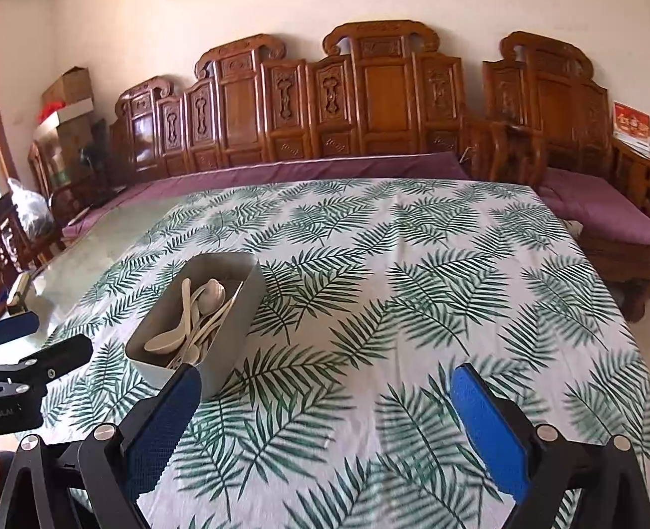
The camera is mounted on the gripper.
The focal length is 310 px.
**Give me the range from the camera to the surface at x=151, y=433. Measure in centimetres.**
It's 7.2 centimetres away.

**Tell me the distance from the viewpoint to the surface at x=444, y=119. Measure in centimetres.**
I'd say 116.5 centimetres.

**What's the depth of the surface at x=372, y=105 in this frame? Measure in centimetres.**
The depth is 122.2 centimetres.

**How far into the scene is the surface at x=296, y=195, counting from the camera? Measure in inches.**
Maybe 28.2 inches.

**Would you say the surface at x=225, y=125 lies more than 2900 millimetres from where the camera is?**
nope

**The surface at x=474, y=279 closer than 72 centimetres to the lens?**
yep

